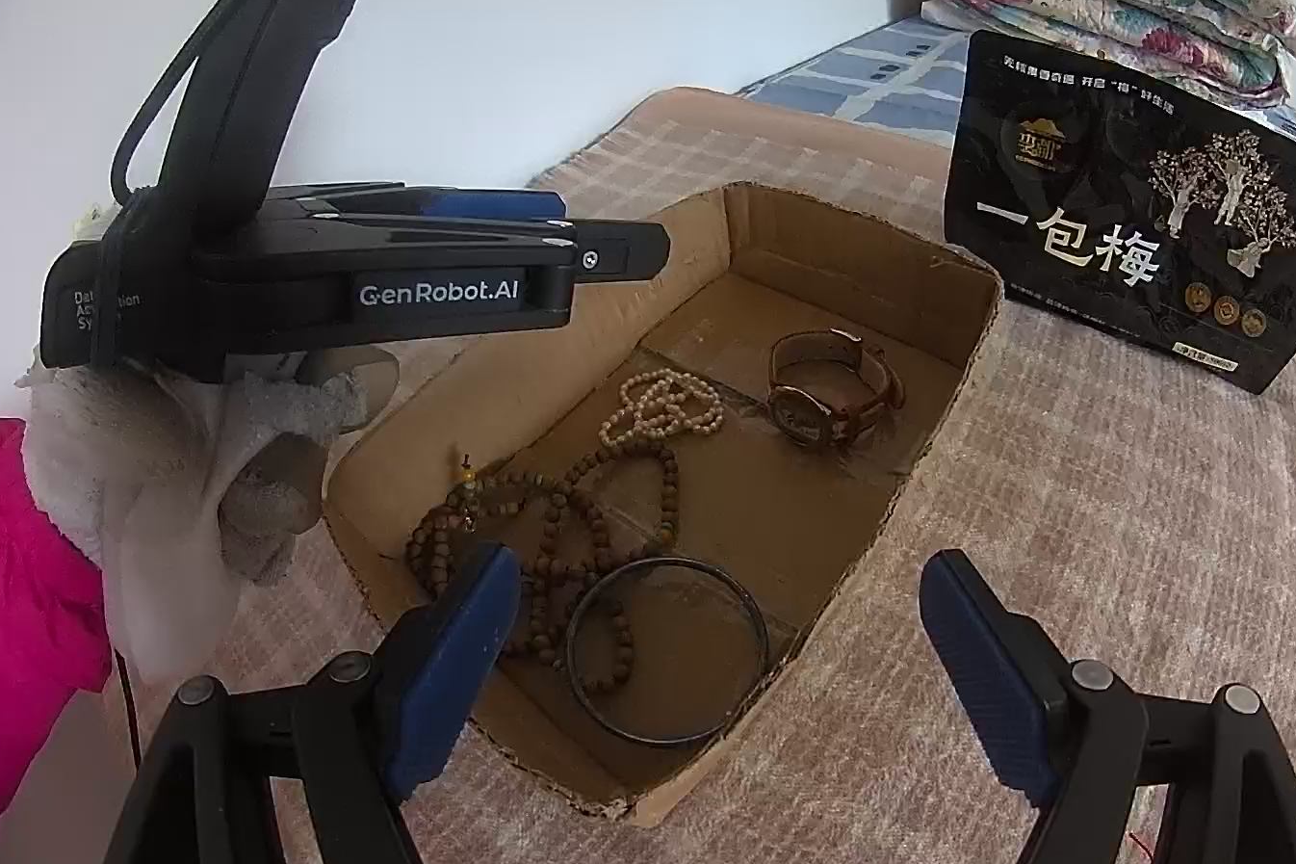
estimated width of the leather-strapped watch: 5.8 cm.
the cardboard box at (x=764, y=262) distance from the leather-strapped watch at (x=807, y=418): 12.0 cm.
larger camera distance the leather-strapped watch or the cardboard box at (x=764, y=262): The cardboard box.
